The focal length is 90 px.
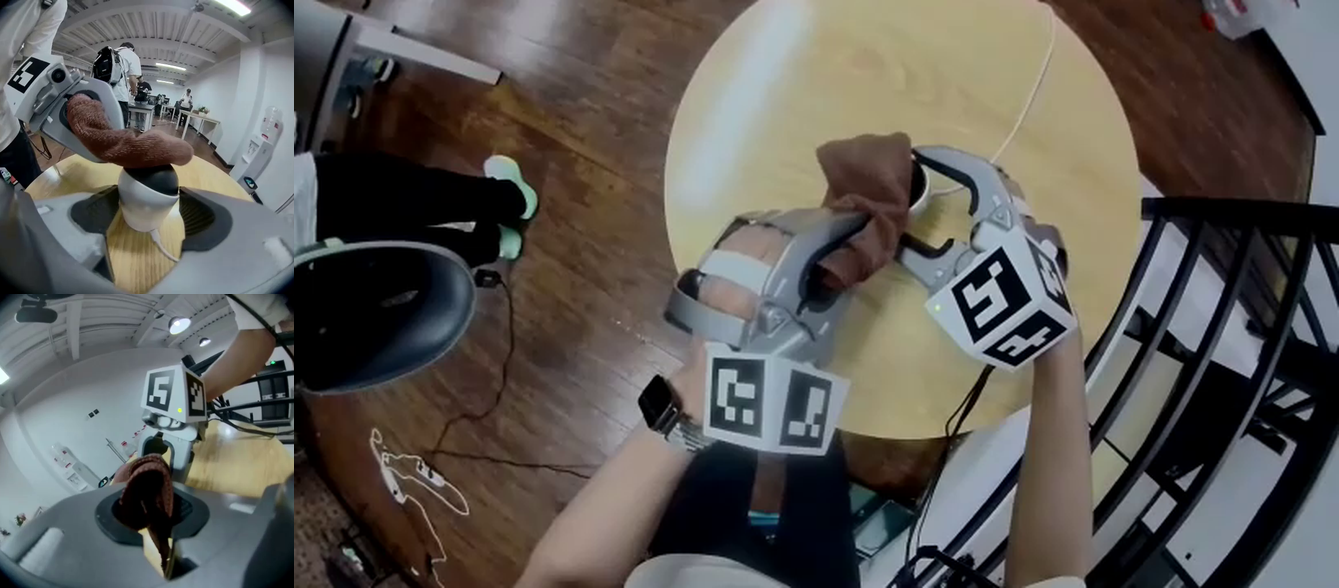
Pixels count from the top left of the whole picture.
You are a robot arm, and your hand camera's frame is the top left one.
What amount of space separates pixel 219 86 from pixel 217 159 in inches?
81.09

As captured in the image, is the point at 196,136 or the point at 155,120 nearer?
the point at 196,136

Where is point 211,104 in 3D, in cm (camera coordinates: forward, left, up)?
(216.8, -199.6, 132.1)

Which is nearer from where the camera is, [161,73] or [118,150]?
[118,150]

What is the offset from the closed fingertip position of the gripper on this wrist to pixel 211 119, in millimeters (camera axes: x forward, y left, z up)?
(1758, -1629, 741)

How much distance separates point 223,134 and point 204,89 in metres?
2.226

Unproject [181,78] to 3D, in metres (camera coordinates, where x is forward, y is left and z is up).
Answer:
(4.259, -2.097, 4.110)

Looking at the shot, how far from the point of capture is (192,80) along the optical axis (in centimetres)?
352.6

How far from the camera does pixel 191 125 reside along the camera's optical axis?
353.4cm

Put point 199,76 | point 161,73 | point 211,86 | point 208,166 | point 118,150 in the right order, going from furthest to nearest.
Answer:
1. point 161,73
2. point 199,76
3. point 211,86
4. point 208,166
5. point 118,150

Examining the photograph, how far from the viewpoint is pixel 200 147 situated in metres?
1.992

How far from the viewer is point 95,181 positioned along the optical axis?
0.568ft

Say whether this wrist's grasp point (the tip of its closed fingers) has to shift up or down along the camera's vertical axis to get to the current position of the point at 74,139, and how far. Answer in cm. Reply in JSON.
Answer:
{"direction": "up", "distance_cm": 6.0}

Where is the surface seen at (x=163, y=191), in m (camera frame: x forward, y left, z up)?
(0.070, -0.014, -0.038)

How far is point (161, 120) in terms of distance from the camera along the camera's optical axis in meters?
4.037

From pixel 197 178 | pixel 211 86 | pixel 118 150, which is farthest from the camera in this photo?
pixel 211 86

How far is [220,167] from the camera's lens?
133.7cm

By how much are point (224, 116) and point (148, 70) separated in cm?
475.6

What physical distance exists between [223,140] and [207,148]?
0.577m

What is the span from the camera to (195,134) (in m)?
2.824

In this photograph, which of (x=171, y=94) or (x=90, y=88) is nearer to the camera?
(x=90, y=88)

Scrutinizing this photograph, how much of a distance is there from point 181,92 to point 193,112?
3548 mm

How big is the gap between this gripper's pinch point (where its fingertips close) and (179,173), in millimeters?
151

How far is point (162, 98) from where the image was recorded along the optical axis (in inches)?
189.58

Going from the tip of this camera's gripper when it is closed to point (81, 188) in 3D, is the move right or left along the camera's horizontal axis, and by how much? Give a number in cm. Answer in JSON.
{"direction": "left", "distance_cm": 13.1}

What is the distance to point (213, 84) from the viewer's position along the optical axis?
6.521 ft

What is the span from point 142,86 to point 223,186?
2568 millimetres
